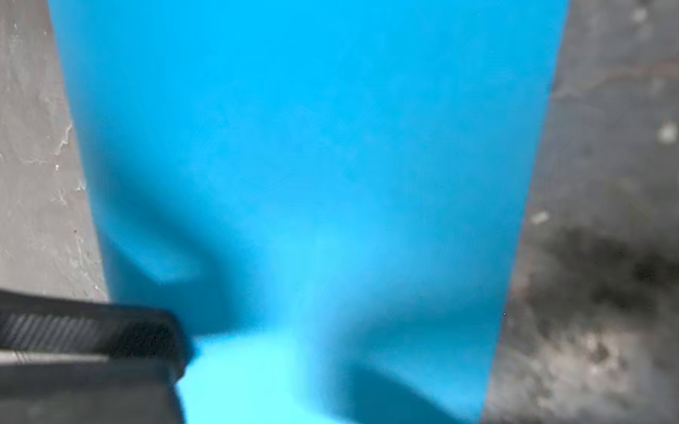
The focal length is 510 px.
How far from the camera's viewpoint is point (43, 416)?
0.281 feet

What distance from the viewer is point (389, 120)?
7.4 cm

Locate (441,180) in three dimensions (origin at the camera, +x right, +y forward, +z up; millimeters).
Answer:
(14, 73, 4)

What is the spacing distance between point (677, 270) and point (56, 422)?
9.3cm

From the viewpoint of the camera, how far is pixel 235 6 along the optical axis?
0.081 m

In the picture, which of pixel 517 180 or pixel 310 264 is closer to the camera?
pixel 517 180

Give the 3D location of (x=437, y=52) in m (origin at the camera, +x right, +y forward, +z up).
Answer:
(0.013, 0.066, 0.020)

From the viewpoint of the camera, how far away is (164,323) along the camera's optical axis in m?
0.115

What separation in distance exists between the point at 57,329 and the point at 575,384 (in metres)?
0.100

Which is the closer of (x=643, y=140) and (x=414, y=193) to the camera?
(x=643, y=140)

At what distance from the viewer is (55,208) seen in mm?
271

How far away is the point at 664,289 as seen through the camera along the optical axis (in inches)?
2.23

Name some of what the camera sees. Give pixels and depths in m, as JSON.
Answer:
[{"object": "paper", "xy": [305, 32], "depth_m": 0.076}]

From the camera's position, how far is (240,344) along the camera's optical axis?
11.2 cm

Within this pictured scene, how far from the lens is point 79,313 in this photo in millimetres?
111

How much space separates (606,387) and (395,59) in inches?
1.87

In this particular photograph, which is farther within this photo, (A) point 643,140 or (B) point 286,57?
(B) point 286,57

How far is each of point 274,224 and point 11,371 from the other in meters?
0.049
